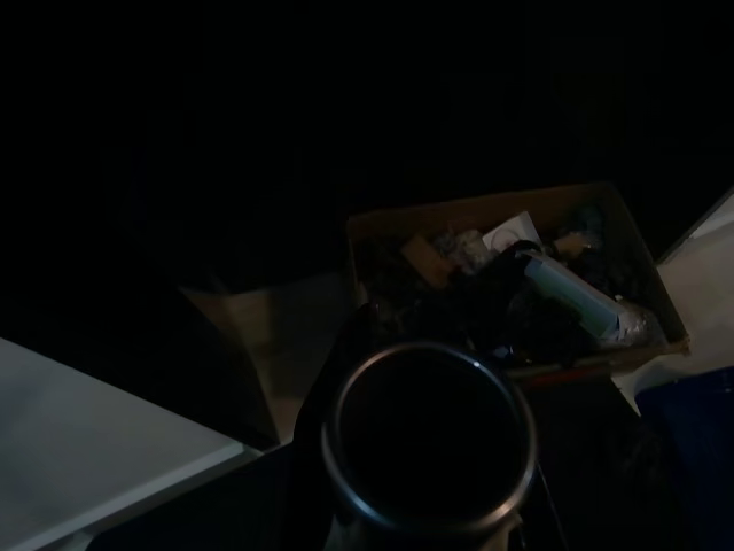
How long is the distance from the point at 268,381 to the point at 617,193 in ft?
2.031

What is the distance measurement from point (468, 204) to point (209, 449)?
1.681 ft

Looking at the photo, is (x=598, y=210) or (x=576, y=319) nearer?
(x=576, y=319)

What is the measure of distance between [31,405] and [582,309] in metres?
0.589

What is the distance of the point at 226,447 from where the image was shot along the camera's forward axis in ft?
2.071

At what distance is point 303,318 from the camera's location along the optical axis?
79.6cm

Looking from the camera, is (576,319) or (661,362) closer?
(576,319)

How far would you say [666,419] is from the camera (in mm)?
658

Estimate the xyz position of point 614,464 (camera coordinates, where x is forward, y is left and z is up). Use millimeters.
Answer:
(620, -335, -259)

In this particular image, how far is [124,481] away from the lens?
1.949 ft

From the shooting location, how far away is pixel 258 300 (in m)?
0.811

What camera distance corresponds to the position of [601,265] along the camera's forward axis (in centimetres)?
61.1

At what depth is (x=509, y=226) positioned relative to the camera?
72.5cm

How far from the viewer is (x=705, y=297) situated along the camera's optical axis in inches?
28.98

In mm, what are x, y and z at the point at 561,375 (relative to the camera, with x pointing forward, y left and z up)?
(638, -269, -141)

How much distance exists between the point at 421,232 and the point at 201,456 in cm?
46.1

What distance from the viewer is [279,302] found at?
809 millimetres

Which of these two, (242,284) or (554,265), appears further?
(242,284)

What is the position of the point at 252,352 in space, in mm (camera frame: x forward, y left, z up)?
(778, 197, -133)

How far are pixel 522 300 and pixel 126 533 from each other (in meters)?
0.649

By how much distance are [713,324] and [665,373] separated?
11.8 cm
